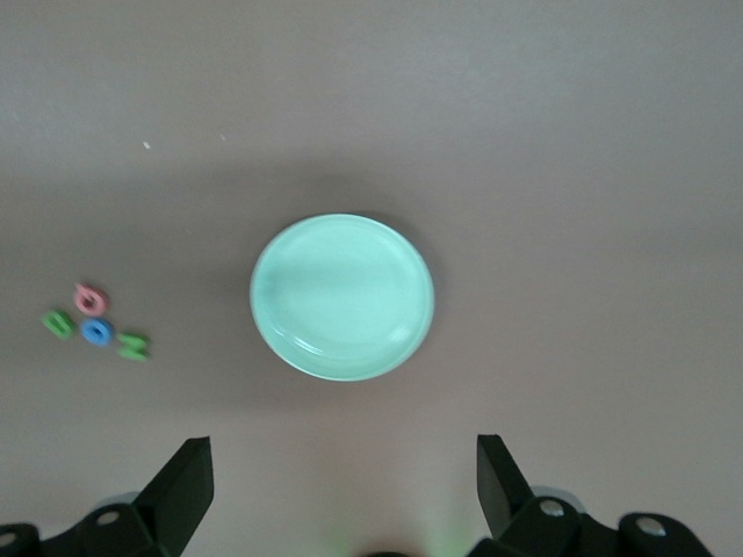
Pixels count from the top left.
### Determine the lateral and vertical displacement of the end effector required to align it with the pale green plate at (343, 295) in the end effector's frame. Reply in plain English.
Adjust 2.1cm left and 0.2cm up.

### Report the depth value at the pale green plate at (343, 295). Reply in plain English.
The pale green plate at (343, 295) sits about 51.5cm away.

